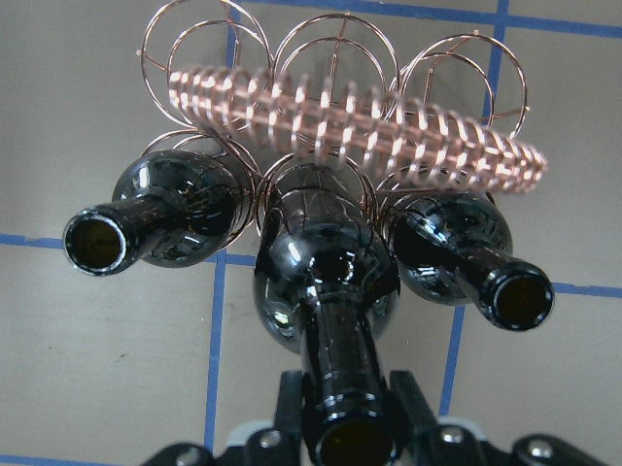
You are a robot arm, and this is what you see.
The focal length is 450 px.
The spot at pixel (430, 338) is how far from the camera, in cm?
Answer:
44.8
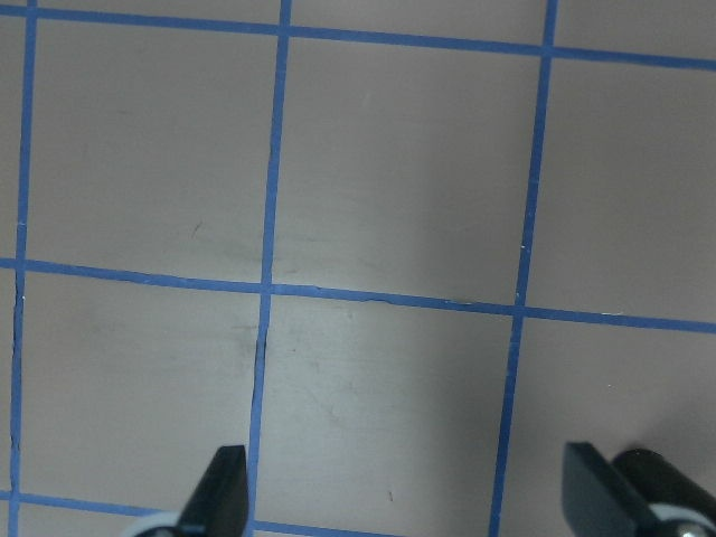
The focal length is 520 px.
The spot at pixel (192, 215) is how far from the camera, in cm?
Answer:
49.1
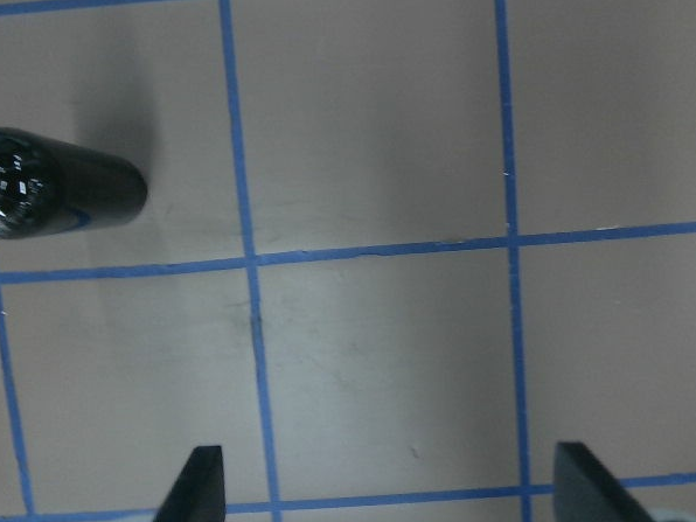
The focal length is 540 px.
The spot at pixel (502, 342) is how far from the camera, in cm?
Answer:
50.2
